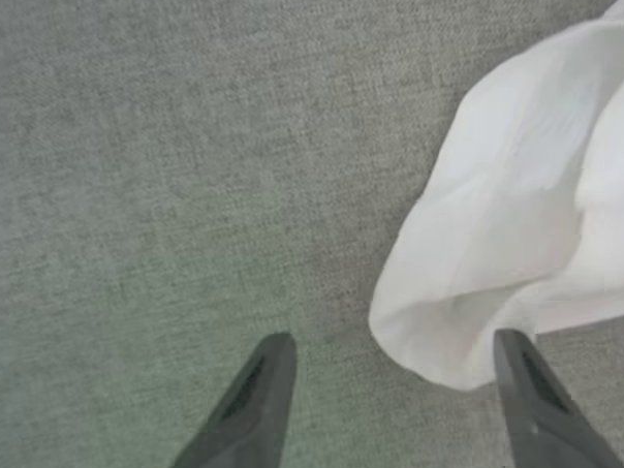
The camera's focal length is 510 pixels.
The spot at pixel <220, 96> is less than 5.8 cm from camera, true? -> Nope
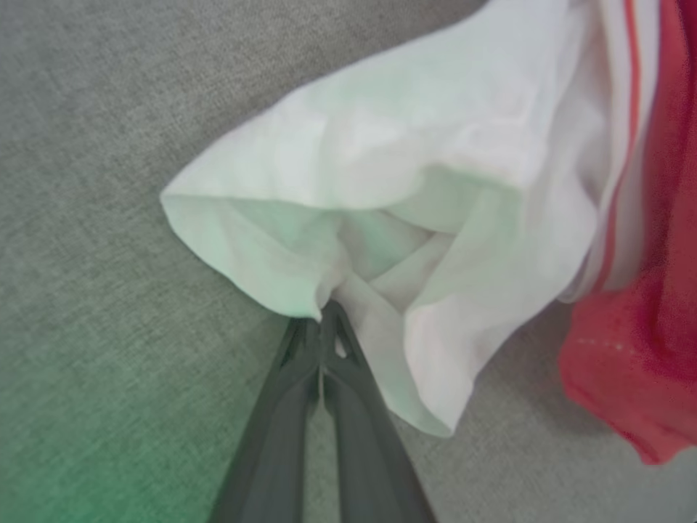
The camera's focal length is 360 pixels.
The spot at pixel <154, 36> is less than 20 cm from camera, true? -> Yep
